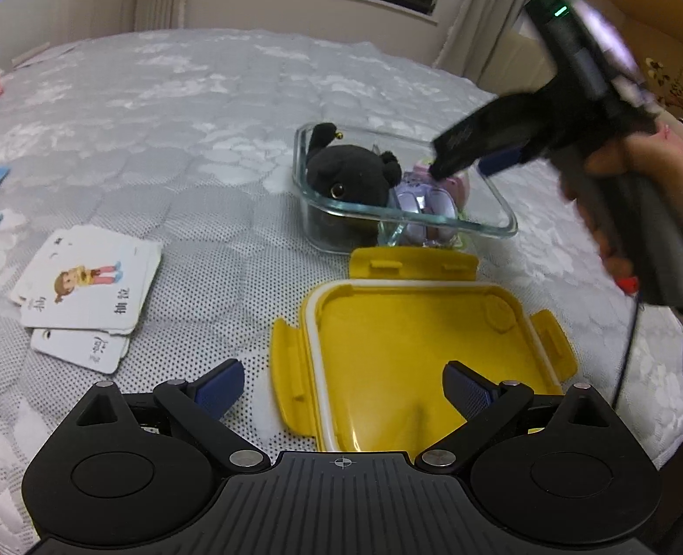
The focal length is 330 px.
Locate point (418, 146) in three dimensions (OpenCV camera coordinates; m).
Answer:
(0.078, -0.135, 0.311)

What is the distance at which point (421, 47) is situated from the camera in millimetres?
1652

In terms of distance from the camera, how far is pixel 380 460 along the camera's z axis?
2.40 inches

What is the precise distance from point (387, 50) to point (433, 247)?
2.000 meters

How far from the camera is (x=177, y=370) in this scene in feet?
0.519

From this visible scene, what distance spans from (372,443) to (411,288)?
0.381 feet

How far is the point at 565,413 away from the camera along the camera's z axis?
0.067 meters

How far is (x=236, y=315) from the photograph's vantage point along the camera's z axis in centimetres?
19.5

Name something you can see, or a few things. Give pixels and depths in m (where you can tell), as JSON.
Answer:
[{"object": "black plush toy", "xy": [349, 175], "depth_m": 0.224}, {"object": "bed", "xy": [211, 126], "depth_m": 0.345}, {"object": "yellow lid", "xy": [411, 344], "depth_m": 0.207}, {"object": "glass container", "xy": [499, 201]}]

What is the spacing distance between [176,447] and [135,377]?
0.119 meters

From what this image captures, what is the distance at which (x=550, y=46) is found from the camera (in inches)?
4.06

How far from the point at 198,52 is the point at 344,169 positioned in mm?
699

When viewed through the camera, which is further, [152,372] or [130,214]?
[130,214]

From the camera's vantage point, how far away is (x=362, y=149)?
25.1 centimetres

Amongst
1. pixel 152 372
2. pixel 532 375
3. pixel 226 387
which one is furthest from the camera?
pixel 532 375

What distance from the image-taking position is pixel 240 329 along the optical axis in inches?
7.43

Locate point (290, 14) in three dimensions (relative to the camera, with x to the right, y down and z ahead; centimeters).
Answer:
(-30.7, -158.3, 148.2)

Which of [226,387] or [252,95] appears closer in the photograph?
[226,387]
